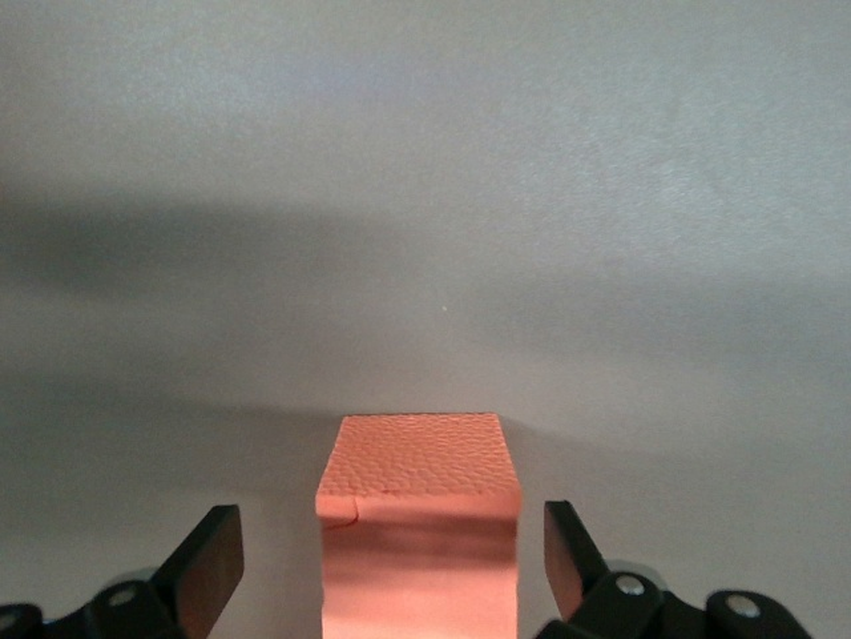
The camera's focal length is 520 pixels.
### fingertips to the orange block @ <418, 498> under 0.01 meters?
no

